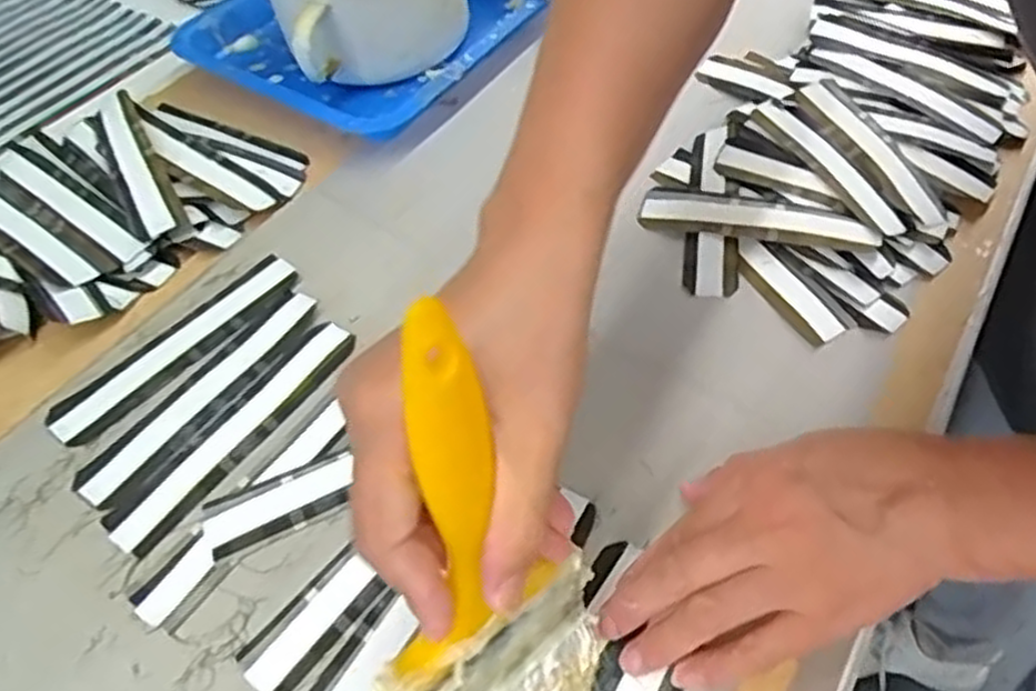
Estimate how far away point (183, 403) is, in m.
0.434
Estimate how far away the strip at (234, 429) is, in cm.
42.0
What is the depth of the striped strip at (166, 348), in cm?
45.2
